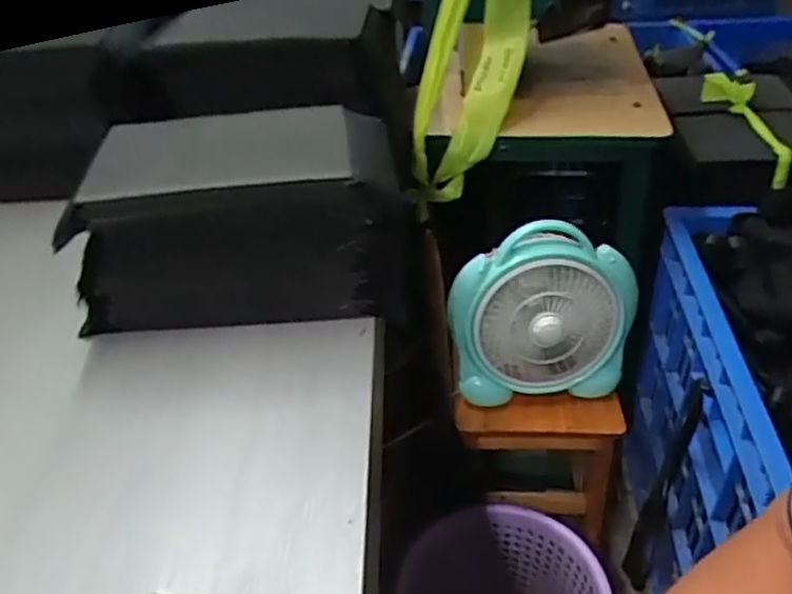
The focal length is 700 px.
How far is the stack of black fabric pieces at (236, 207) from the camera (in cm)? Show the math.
Opposite edges: (52, 239), (417, 231)
Actual span ≈ 34.5 cm
Apparent span = √((417 - 52)² + (239 - 231)²) = 365 px
Distance from the camera = focal length × actual span / apparent span = 700 × 34.5 / 365 = 66.2 cm
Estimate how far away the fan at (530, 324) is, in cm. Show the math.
Opposite edges: (447, 312), (636, 312)
Actual span ≈ 24.8 cm
Apparent span = 636 - 447 = 189 px
Distance from the camera = focal length × actual span / apparent span = 700 × 24.8 / 189 = 91.9 cm
